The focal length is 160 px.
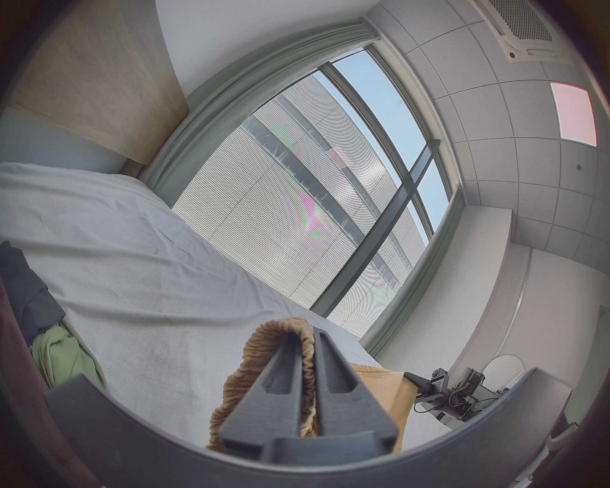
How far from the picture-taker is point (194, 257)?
1.841 feet

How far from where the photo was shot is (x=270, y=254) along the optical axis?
1154mm

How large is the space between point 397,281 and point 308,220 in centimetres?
127.8

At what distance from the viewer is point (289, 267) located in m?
1.242

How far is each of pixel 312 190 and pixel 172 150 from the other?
3.088 ft

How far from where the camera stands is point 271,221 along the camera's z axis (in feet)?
3.675

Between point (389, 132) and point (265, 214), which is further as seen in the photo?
point (389, 132)

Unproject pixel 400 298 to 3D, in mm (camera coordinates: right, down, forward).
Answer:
(1057, 591, 1607)

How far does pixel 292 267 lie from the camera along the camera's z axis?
1.253 m

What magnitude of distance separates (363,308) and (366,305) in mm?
42

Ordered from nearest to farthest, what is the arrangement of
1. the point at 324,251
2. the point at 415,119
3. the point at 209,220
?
the point at 209,220, the point at 324,251, the point at 415,119

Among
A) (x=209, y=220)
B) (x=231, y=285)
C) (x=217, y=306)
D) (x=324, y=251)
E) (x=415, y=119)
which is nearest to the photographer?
(x=217, y=306)

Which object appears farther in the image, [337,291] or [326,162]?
[337,291]

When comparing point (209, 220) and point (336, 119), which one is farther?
point (336, 119)

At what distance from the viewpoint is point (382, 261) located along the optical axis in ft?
5.034

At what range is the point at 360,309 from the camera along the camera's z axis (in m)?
1.541

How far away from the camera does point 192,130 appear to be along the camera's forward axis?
0.663 metres

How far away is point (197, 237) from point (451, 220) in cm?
282.7

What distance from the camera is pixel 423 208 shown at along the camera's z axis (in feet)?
5.586

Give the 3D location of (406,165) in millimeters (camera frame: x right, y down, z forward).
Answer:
(1178, -916, 1600)

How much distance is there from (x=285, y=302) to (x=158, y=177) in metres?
1.014

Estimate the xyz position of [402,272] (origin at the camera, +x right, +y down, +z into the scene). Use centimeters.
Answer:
(112.8, 32.6, 171.3)

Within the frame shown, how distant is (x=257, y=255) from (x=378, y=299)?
1.326m
